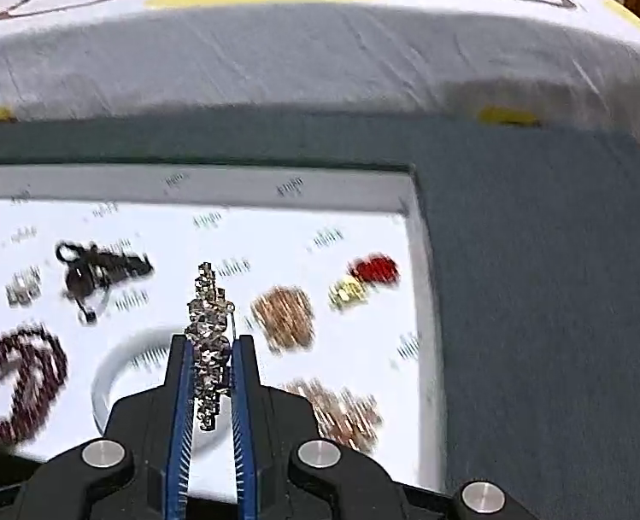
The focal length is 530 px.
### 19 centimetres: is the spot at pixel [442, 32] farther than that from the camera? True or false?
True.

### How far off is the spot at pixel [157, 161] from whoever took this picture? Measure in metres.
0.324 metres.

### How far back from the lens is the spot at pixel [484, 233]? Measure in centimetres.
33.4 centimetres.

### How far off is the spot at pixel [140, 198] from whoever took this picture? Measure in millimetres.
337 millimetres.

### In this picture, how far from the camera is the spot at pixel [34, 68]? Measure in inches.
19.5 inches.

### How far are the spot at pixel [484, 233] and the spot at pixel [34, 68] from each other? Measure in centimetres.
49.1 centimetres.

